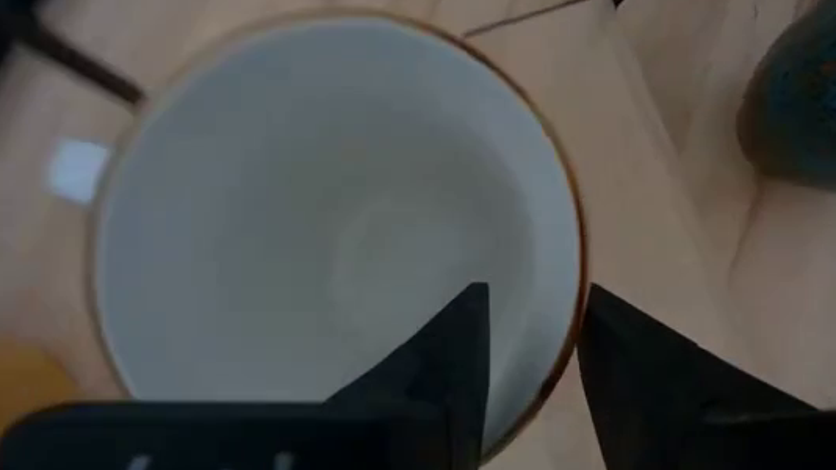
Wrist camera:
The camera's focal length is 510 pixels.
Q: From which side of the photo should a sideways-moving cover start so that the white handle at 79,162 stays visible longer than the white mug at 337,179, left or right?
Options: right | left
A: right
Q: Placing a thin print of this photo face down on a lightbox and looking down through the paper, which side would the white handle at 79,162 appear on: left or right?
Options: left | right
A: right
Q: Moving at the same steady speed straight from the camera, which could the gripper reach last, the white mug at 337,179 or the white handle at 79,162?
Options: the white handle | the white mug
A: the white handle
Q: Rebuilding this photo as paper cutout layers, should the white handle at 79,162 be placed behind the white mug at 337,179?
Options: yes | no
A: yes
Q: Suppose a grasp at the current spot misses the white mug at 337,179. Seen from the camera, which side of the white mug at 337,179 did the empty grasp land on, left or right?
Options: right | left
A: right
